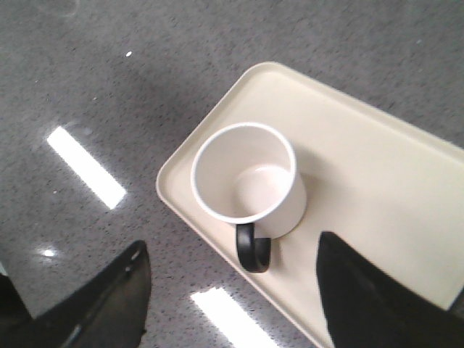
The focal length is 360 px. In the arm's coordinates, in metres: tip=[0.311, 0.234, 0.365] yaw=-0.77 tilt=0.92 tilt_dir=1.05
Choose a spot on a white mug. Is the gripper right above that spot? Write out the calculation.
White mug: at (247, 183)
Going straight down, the gripper lands at: (323, 332)
Offset right in the picture ≈ -0.059 m
Offset up in the picture ≈ 0.150 m
Picture right, in the arm's axes = (cos(yaw), sin(yaw)) = (cos(-0.77), sin(-0.77)) = (0.718, -0.696)
Picture up, in the arm's axes = (-sin(yaw), cos(yaw)) = (0.696, 0.718)
Move = offset right × picture right + offset up × picture up = -0.059 × (0.718, -0.696) + 0.150 × (0.696, 0.718) = (0.062, 0.149) m
Target = tip + move = (0.311, 0.234) + (0.062, 0.149) = (0.373, 0.383) m
Distance to move = √(0.062² + 0.149²) = 0.161 m
Lined up (within 0.02 m)? 0.161 ≥ 0.02, so no
